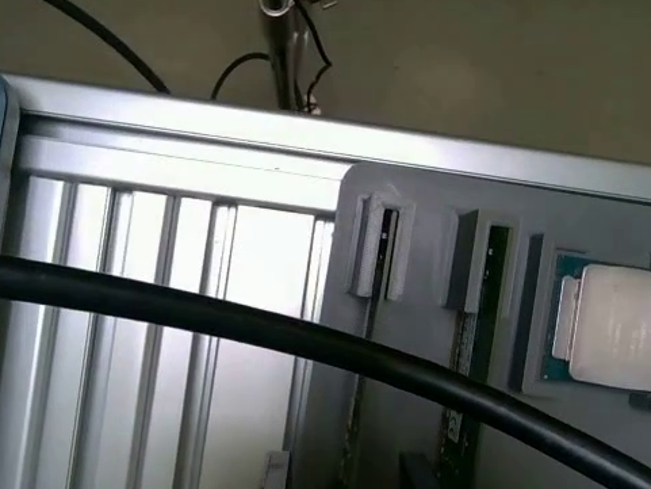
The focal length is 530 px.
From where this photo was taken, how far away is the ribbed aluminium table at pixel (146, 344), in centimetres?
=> 20.1 cm
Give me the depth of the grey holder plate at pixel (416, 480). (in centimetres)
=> 12.8 cm
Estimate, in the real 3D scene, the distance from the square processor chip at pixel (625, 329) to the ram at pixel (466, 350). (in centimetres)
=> 5.6 cm
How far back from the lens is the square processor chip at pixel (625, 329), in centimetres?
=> 18.8 cm
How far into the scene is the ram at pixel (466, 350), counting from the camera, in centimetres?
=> 19.1 cm
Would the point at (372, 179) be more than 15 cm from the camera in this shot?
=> Yes
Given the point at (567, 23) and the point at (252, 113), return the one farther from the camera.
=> The point at (567, 23)
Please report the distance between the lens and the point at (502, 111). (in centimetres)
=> 110.6 cm
